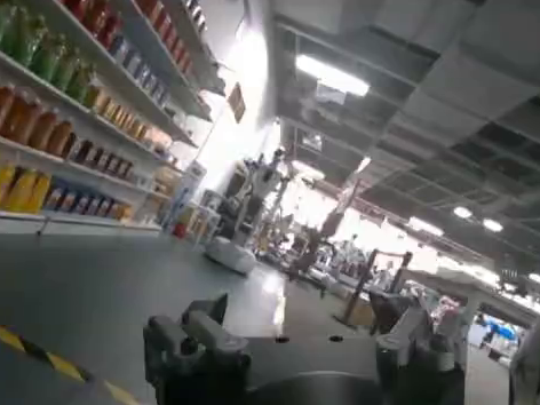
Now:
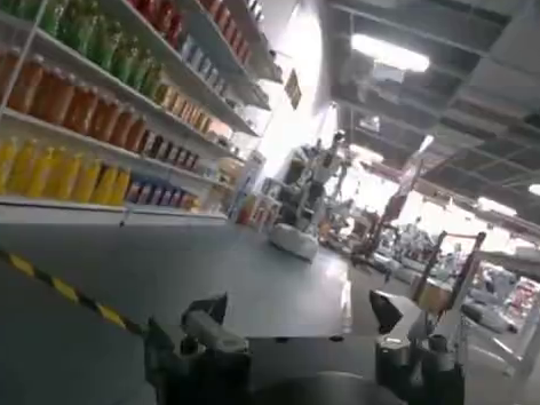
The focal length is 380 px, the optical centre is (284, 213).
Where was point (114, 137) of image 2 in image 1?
[33, 139]
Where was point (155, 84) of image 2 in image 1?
[84, 85]
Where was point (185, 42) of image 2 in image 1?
[121, 46]
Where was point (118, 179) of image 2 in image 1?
[36, 184]
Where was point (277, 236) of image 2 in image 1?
[214, 249]
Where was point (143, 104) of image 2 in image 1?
[69, 106]
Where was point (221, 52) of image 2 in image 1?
[160, 59]
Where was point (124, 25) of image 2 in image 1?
[49, 20]
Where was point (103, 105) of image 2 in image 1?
[21, 104]
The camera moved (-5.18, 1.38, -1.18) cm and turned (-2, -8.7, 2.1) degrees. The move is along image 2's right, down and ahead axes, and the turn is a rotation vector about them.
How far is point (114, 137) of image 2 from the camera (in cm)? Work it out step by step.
In image 1: (33, 139)
Lens distortion: small
Without the rotation = (33, 139) rotated by (2, 8.7, -2.1) degrees = (105, 139)
Disparity in x = 105 - 114 = -9 px, too small to triangulate
Depth by eye ~ 212.2 cm
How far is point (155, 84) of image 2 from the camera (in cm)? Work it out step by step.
In image 1: (84, 85)
Lens distortion: small
Without the rotation = (84, 85) rotated by (2, 8.7, -2.1) degrees = (146, 85)
Disparity in x = 146 - 155 = -9 px, too small to triangulate
Depth by eye ~ 226.4 cm
